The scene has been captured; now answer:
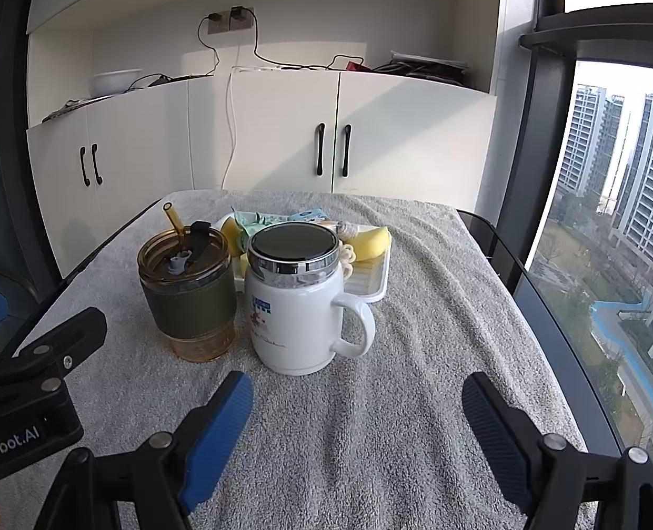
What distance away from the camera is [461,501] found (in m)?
0.174

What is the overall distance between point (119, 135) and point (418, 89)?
2.672ft

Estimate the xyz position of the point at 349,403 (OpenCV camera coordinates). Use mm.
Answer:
(18, 119, 260)

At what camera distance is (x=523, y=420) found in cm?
7.0

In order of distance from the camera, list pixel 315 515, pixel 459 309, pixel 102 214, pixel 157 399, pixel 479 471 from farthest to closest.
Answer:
pixel 102 214 > pixel 459 309 > pixel 157 399 > pixel 479 471 > pixel 315 515

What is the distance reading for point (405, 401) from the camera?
26.1 centimetres

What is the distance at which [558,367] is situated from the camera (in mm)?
288

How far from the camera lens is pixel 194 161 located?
780 millimetres

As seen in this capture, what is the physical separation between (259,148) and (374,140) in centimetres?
28.1

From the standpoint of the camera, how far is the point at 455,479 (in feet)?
0.626

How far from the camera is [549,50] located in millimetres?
487

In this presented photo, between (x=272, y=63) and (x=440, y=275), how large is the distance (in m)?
0.993

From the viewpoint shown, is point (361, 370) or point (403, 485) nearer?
point (403, 485)

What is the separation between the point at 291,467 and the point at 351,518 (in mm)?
60

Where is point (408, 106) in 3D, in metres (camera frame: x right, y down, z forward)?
(0.182, -0.376, 0.675)

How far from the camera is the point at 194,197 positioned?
2.288 feet

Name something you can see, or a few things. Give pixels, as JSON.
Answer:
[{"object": "white tray", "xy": [374, 289]}, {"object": "mug handle", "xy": [355, 326]}]

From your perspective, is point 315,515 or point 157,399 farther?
point 157,399
